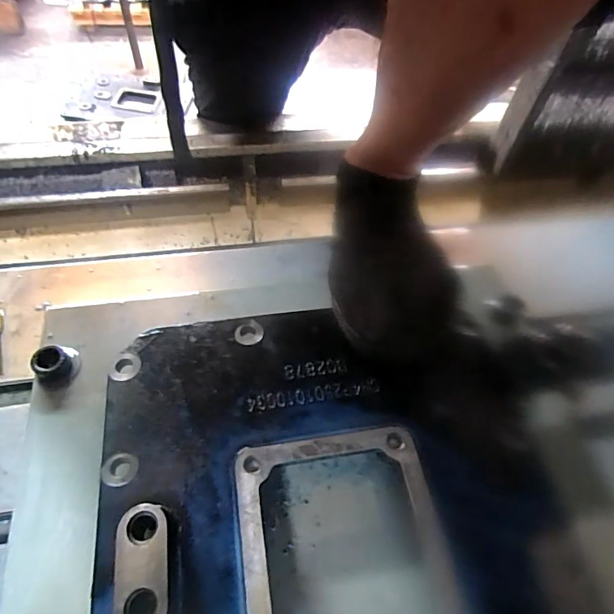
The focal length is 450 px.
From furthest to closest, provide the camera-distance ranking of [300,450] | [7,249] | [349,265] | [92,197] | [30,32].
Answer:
1. [30,32]
2. [7,249]
3. [92,197]
4. [349,265]
5. [300,450]

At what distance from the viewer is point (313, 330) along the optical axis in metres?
0.329

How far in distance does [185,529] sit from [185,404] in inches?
2.92

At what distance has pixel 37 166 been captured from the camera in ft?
2.141

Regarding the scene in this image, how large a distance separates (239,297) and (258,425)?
131 millimetres

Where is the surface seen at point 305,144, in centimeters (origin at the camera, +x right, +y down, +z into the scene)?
(-0.2, -25.4, 70.5)

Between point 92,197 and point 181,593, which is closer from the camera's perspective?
point 181,593

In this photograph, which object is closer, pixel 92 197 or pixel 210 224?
pixel 92 197

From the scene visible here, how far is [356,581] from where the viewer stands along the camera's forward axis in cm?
27.4

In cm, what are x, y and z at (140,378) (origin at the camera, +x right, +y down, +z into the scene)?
(-11.1, 4.7, 29.9)

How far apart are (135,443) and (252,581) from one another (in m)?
0.106

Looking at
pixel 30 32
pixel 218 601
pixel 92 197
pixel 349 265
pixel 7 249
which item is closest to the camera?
pixel 218 601

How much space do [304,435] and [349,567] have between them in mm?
85

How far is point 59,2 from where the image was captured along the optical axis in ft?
6.679

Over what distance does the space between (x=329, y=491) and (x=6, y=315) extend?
31.0 centimetres

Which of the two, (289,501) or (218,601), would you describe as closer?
(218,601)

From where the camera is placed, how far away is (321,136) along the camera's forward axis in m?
0.702

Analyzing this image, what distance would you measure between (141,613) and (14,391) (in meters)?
0.239

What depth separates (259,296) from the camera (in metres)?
0.386

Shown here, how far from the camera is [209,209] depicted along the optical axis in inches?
28.60

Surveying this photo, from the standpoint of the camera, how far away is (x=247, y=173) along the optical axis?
728 mm

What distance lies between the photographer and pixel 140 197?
672 millimetres

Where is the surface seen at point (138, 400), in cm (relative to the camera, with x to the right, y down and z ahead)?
(-10.9, 6.1, 29.1)
